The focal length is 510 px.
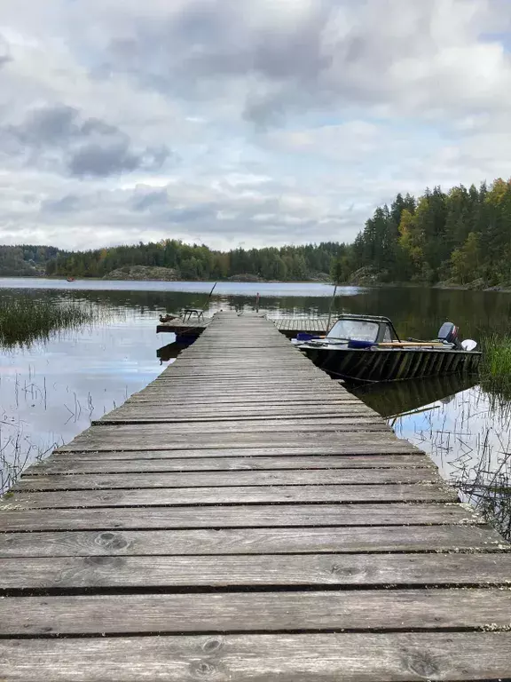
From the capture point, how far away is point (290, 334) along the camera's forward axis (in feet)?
64.7

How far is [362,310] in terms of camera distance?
37.2 meters

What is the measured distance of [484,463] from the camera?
7.46 m

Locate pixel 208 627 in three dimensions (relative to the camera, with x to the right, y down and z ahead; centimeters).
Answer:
(-18, 110, 196)

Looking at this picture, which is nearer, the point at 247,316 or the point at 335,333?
the point at 335,333

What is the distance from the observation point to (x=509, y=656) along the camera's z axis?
1.80 meters

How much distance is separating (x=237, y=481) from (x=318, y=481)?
57 centimetres

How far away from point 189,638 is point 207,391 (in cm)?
539

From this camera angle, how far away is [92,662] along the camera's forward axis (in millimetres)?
1790

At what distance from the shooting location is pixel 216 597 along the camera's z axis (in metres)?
2.17

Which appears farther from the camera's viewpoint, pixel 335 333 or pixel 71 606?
pixel 335 333

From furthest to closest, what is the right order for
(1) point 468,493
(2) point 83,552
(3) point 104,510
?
1. (1) point 468,493
2. (3) point 104,510
3. (2) point 83,552

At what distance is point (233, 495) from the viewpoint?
10.8ft

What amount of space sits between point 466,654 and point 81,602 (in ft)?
4.95

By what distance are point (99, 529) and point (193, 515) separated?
0.53m

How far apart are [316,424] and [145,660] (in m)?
3.61

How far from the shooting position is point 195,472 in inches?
149

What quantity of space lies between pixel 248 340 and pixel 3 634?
12178 mm

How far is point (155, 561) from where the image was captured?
245 centimetres

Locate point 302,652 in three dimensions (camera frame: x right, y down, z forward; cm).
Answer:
(17, 111, 183)

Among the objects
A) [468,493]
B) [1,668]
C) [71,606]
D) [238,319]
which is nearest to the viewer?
[1,668]

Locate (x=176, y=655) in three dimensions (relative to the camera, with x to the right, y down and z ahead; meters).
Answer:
(-0.28, 1.12, 1.82)

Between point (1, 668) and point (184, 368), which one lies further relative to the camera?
point (184, 368)
